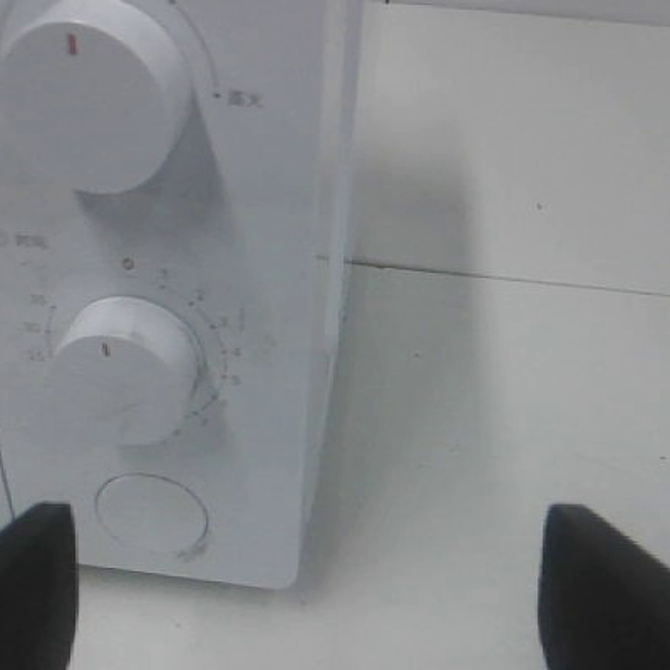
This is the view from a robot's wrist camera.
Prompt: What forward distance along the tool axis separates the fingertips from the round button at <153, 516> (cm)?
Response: 12.4 cm

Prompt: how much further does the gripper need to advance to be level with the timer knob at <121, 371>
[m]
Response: 0.091 m

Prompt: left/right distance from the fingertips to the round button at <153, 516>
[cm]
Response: left by 4.7 cm

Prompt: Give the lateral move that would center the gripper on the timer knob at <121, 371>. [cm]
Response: left by 4.5 cm

